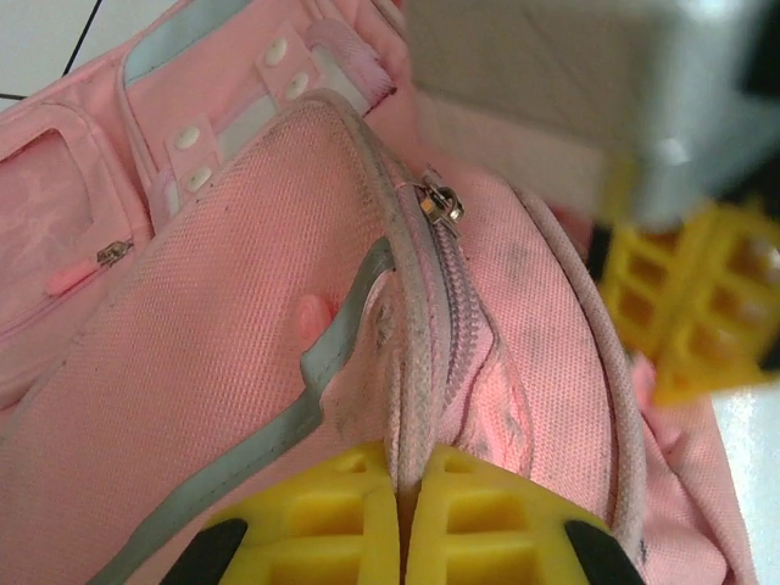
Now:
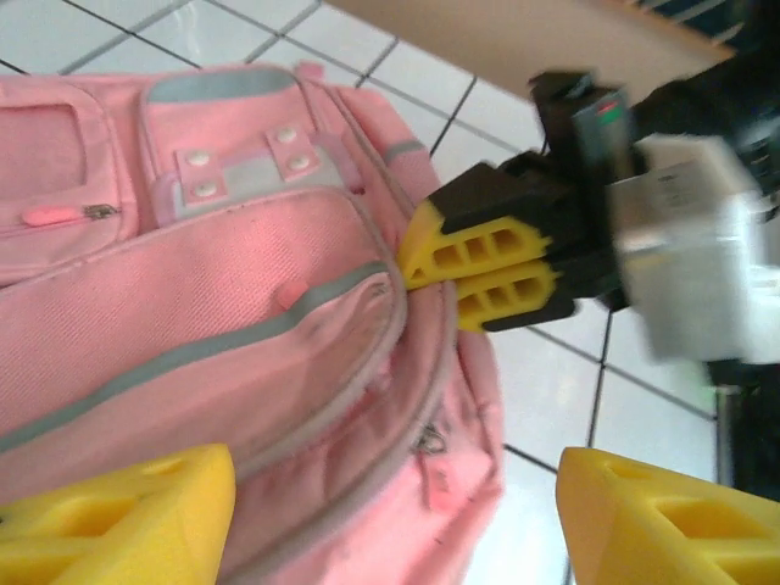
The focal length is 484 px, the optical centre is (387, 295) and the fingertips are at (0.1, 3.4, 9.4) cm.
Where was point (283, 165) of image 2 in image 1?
[279, 99]
